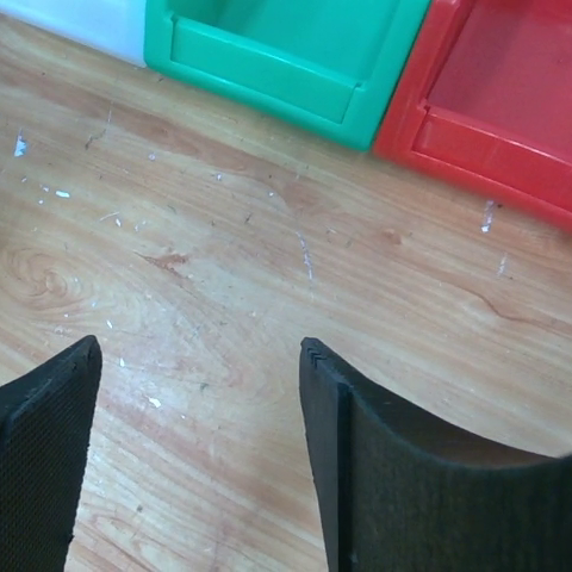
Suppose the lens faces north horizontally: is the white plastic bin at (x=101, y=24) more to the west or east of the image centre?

West.

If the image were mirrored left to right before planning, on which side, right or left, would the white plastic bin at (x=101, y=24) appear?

Right.

